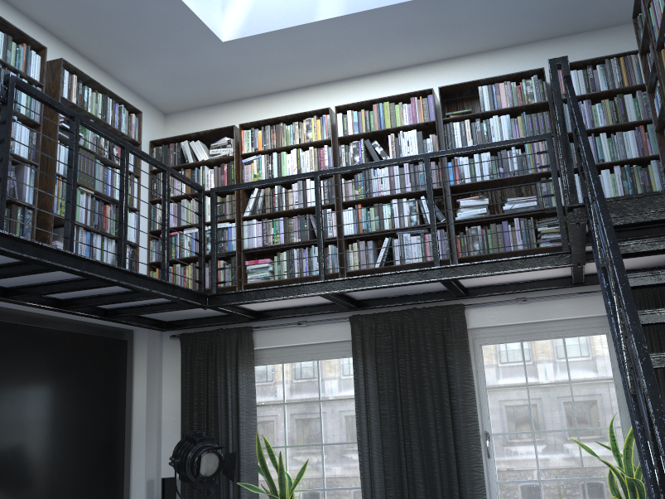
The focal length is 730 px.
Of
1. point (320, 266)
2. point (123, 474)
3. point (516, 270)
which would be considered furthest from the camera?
point (123, 474)

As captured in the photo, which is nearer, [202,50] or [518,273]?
[518,273]

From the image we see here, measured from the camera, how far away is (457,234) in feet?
19.1

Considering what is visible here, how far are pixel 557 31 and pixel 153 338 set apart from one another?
430cm

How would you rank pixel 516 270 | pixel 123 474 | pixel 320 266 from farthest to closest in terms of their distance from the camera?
1. pixel 123 474
2. pixel 320 266
3. pixel 516 270

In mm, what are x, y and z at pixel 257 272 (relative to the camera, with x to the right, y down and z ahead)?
(-621, 187, 6165)

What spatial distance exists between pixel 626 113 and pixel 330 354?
9.95ft

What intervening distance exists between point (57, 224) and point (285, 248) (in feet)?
6.13

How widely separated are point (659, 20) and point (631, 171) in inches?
58.7

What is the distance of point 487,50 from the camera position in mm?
6171

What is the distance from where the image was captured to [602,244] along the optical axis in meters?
2.97

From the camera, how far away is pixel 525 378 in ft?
18.7

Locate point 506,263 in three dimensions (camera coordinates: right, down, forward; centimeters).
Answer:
(116, 9, 487)

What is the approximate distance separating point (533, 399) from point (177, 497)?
9.92 ft

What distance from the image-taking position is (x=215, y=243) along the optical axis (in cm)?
559

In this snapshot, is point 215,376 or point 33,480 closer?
point 33,480

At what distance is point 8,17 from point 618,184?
15.0 ft

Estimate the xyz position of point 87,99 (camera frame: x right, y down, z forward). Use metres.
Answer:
(-1.84, -1.13, 5.49)

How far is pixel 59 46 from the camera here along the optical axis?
5.64m

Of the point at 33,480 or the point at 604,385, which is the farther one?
the point at 604,385

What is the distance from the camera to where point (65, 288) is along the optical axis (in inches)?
181

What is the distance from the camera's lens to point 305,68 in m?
6.32

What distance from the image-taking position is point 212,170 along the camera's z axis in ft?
21.3
